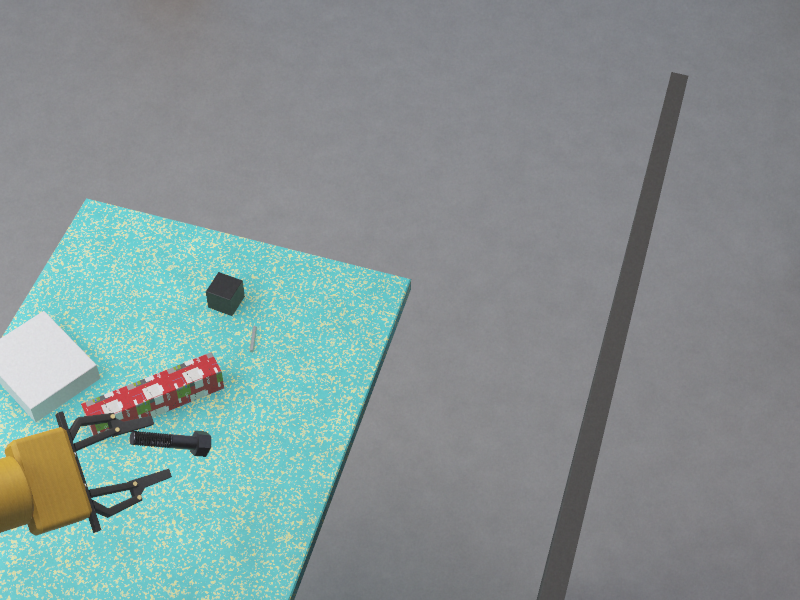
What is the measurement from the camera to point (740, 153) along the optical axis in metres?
3.398

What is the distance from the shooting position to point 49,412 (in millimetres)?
1750

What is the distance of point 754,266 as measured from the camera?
124.49 inches

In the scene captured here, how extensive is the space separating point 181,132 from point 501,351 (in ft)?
3.519

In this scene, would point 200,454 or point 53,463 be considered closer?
point 53,463

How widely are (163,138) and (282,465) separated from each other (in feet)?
6.070

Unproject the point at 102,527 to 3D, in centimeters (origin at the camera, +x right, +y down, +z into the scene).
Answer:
(-38.3, 29.3, 164.9)

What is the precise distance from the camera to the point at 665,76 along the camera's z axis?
140.69 inches

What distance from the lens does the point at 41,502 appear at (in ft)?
4.220

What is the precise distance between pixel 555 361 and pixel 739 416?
1.413 feet

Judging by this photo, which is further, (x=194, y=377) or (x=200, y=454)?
(x=194, y=377)

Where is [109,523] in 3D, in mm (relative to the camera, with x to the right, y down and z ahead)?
(-375, 288, 1653)

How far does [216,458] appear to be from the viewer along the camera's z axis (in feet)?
5.629

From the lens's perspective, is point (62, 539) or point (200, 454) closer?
point (200, 454)

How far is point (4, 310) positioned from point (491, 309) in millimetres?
1153

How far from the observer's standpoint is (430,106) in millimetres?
3478

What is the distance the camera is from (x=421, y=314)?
3047 millimetres
